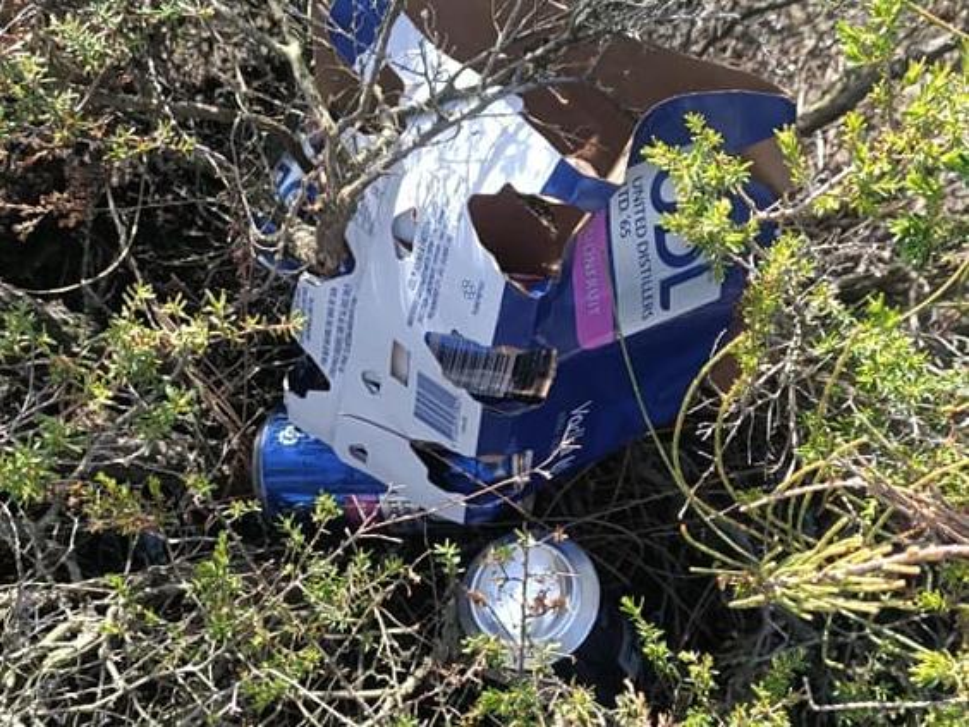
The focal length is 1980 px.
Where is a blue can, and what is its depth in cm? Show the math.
Location: (370, 497)
Edges: (253, 466), (528, 497)
Size in the image = √((528 − 253)² + (497 − 466)²) = 277 px
Physical size ≈ 13.5 cm
Distance = focal length × physical size / size in the image = 1980 × 13.5 / 277 = 96.5 cm
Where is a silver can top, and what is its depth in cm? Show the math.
Location: (531, 595)
Edges: (464, 592), (598, 600)
Size in the image = √((598 − 464)² + (600 − 592)²) = 134 px
Physical size ≈ 6.1 cm
Distance = focal length × physical size / size in the image = 1980 × 6.1 / 134 = 90.1 cm
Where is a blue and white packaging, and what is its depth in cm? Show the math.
Location: (497, 329)
Edges: (301, 427), (791, 112)
Size in the image = √((791 − 301)² + (427 − 112)²) = 583 px
Physical size ≈ 26.5 cm
Distance = focal length × physical size / size in the image = 1980 × 26.5 / 583 = 90.0 cm
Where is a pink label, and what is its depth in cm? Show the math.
Location: (593, 284)
Edges: (593, 217), (593, 348)
Size in the image = 348 − 217 = 131 px
Physical size ≈ 5.8 cm
Distance = focal length × physical size / size in the image = 1980 × 5.8 / 131 = 87.7 cm
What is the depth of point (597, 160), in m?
0.901
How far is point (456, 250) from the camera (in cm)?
87.9
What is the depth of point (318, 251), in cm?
93.6
